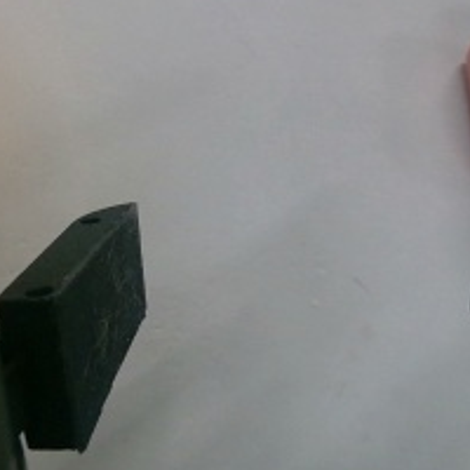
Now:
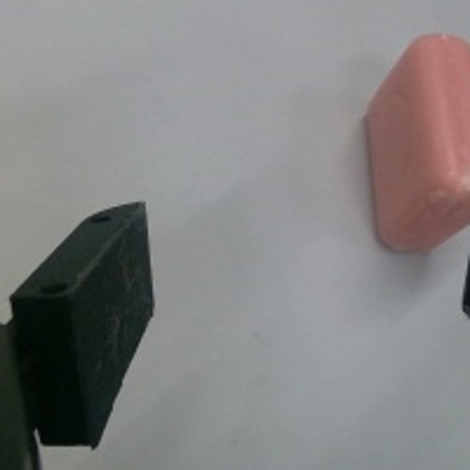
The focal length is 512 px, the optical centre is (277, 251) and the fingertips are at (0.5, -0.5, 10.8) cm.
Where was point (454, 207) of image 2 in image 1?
out of view
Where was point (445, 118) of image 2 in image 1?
out of view
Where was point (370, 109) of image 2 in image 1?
[469, 54]
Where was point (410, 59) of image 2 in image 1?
out of view
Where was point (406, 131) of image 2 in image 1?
out of view
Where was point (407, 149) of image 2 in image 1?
out of view
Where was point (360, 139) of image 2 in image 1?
[459, 86]
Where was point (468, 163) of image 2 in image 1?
out of view
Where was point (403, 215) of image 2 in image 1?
out of view
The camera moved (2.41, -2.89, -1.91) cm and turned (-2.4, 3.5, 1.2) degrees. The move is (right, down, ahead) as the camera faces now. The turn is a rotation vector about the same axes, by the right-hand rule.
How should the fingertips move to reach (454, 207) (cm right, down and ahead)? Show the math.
Same point in image 1: out of view, so can't triangulate
Depth ≈ 18.1 cm
Right of the camera = (x - centre x) · depth / focal length = (454 - 277) · 18.1 / 512 = 6.3 cm
Down from the camera = (y - centre y) · depth / focal length = (207 - 251) · 18.1 / 512 = -1.6 cm
Offset = (right, down, depth) - fingertips = (6.3, -1.6, 18.1) - (0.5, -0.5, 10.8) = (5.8, -1.1, 7.3) cm
Would the fingertips close on that exact spot? no
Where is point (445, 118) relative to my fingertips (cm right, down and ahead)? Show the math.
Same point in image 1: out of view, so can't triangulate
Depth ≈ 18.5 cm
Right of the camera = (x - centre x) · depth / focal length = (445 - 277) · 18.5 / 512 = 6.1 cm
Down from the camera = (y - centre y) · depth / focal length = (118 - 251) · 18.5 / 512 = -4.8 cm
Offset = (right, down, depth) - fingertips = (6.1, -4.8, 18.5) - (0.5, -0.5, 10.8) = (5.6, -4.3, 7.7) cm
Would the fingertips close on that exact spot? no
